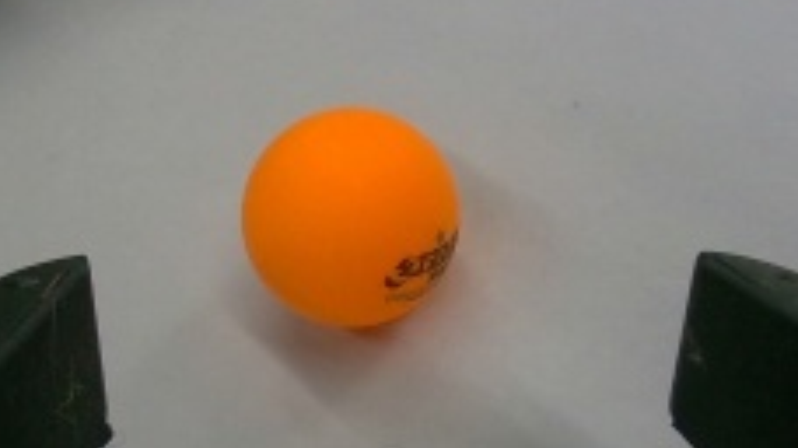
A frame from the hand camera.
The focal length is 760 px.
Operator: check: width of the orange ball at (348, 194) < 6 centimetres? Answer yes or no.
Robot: yes
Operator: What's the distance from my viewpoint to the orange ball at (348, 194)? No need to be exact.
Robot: I'd estimate 12 centimetres.
